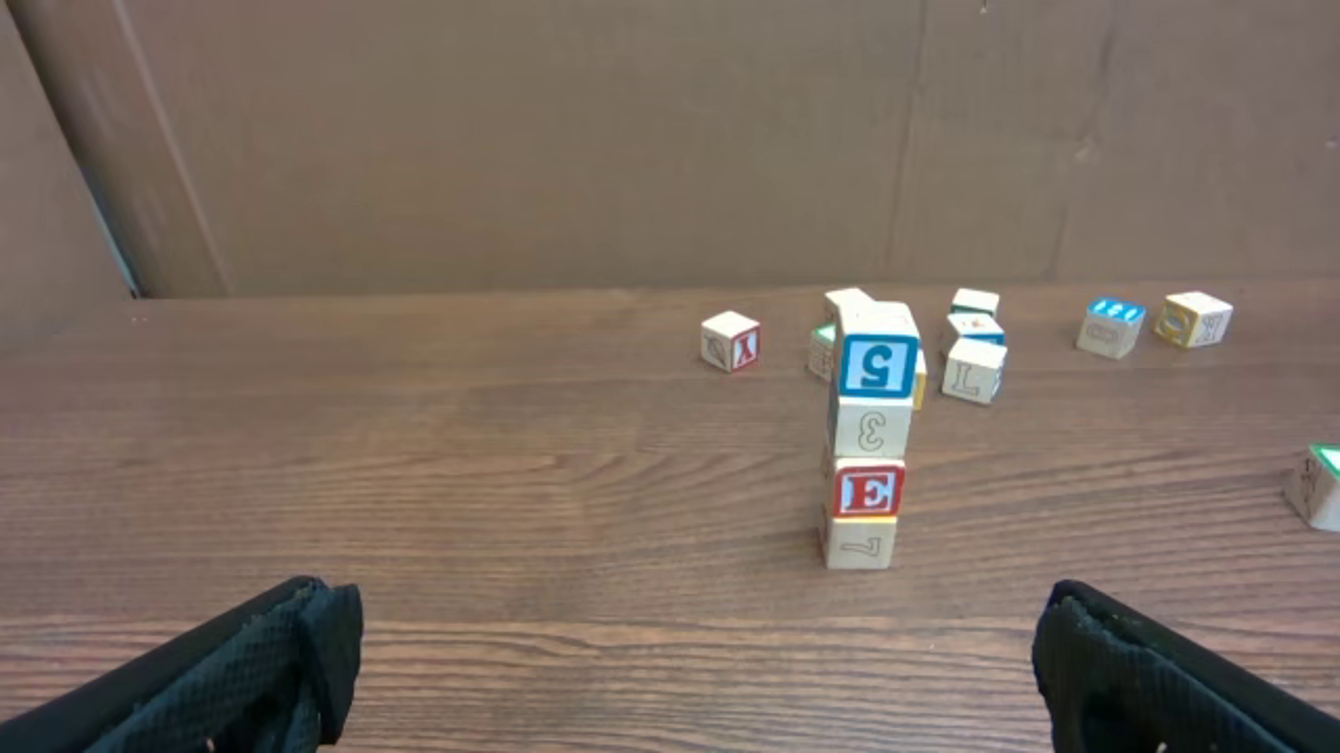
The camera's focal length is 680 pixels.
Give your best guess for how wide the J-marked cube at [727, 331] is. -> 1.6 inches
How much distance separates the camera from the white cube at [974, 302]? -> 19.6 inches
